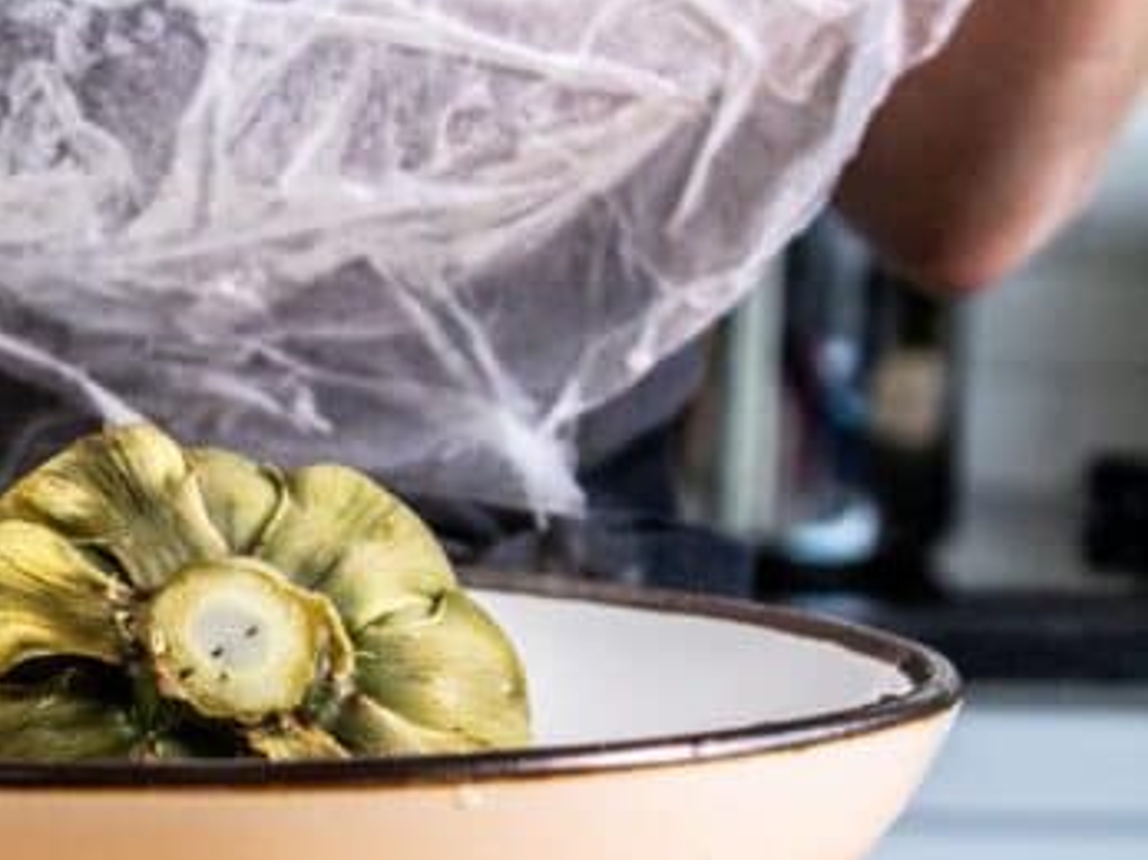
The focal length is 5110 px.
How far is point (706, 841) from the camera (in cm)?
66.5
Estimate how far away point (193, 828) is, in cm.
62.7
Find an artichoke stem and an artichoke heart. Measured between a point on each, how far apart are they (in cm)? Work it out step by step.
Artichoke stem: at (243, 643), depth ≈ 68.4 cm
Artichoke heart: at (190, 620), depth ≈ 68.4 cm
Offset across the image ≈ 0.8 cm
Depth offset = 68.4 − 68.4 = 0.0 cm
Straight-line distance = √(offset across the image² + depth offset²) = √(0.8² + 0.0²) = 0.8 cm
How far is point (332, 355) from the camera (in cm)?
97.7
